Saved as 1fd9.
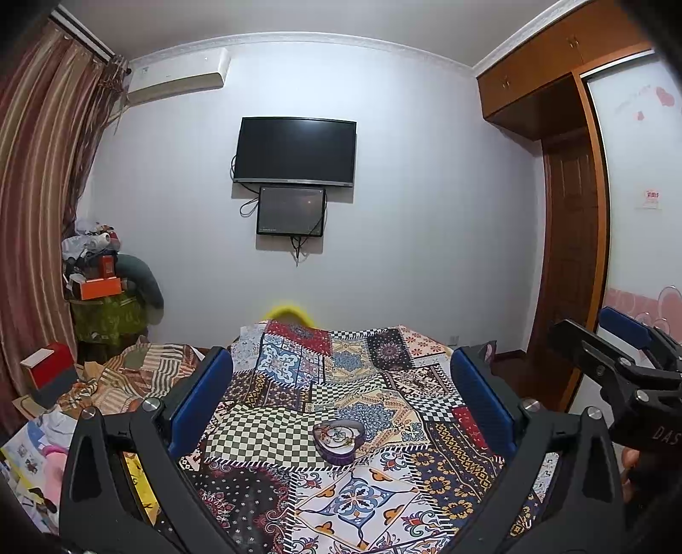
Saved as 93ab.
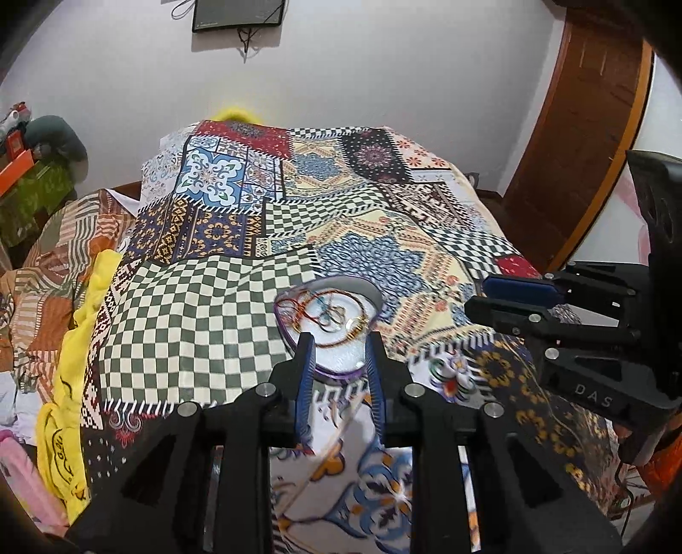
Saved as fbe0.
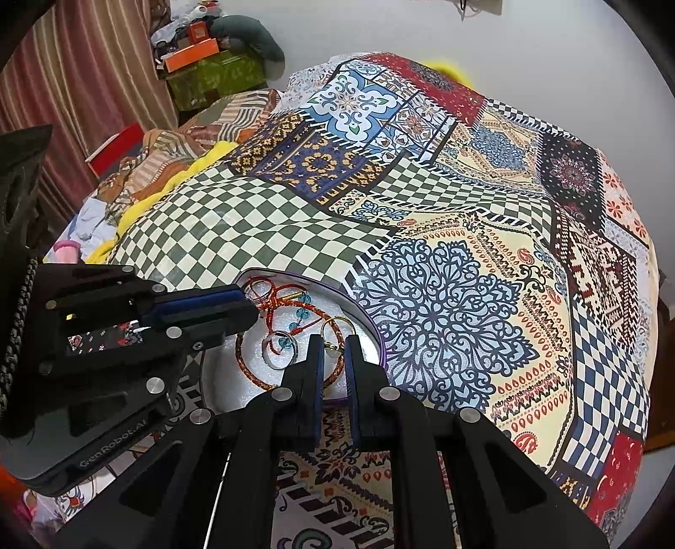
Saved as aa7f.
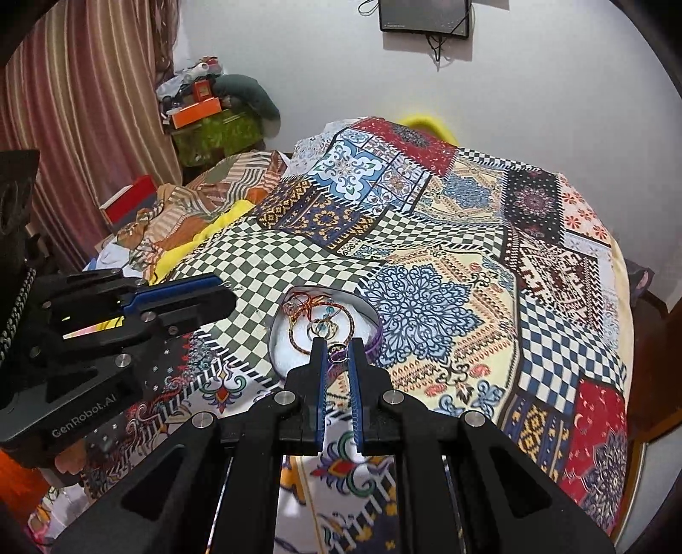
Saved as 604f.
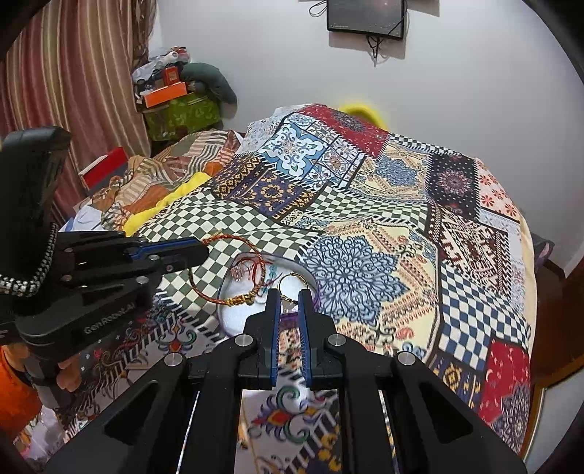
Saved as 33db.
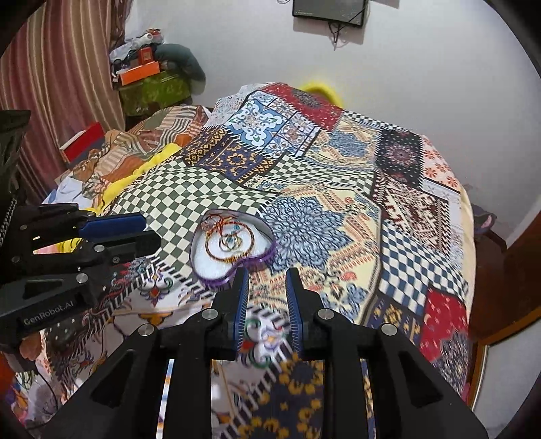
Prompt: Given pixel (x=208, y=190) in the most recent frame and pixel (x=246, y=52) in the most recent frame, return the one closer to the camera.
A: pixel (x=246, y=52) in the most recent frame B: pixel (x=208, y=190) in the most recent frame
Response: B

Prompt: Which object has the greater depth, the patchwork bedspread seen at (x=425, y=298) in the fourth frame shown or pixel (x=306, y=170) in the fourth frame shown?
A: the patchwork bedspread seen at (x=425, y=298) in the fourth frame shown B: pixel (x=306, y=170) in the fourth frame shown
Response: B

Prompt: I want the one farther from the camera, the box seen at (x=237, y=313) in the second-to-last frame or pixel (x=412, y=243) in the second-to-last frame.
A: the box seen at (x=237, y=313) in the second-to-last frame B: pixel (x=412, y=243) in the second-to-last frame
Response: B

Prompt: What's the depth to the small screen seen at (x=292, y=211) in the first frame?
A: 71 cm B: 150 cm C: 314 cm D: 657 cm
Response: B

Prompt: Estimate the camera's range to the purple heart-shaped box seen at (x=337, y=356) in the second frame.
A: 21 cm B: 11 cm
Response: A

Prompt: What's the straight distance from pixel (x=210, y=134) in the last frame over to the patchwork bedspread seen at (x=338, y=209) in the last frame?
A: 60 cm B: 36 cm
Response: B

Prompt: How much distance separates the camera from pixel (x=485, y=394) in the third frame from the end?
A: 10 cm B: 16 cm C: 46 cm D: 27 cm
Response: B

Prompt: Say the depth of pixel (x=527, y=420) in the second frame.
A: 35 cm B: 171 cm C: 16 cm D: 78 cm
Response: C

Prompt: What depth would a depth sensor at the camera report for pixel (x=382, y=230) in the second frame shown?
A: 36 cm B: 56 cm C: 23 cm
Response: A

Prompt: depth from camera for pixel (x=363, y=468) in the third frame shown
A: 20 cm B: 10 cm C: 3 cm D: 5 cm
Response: B

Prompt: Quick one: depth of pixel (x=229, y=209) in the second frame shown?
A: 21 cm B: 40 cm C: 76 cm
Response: B

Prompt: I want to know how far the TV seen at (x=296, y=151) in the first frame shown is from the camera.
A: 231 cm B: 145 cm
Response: B

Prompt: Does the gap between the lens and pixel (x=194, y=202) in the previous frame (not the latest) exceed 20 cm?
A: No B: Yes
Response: B

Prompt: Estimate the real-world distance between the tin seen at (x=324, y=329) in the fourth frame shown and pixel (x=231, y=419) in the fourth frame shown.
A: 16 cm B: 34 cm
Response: A

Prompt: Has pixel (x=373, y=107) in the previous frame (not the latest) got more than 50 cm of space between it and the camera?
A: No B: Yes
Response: B

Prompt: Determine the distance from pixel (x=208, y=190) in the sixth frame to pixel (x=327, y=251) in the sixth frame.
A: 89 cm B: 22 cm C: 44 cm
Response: B

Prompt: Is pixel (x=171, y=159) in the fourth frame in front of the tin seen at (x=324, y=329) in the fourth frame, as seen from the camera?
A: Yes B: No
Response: B

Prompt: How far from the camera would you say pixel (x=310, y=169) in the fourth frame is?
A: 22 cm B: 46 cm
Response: B

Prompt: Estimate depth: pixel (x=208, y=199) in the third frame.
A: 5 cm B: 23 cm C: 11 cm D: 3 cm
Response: B

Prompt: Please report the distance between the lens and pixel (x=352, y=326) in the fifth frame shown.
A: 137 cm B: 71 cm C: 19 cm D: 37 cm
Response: C

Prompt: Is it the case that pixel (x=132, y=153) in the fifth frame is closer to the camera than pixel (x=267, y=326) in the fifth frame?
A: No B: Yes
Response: A

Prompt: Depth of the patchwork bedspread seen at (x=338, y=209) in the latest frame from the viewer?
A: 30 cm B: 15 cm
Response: A

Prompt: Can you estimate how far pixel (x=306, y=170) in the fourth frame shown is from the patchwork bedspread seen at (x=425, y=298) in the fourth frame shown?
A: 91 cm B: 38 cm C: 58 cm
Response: B

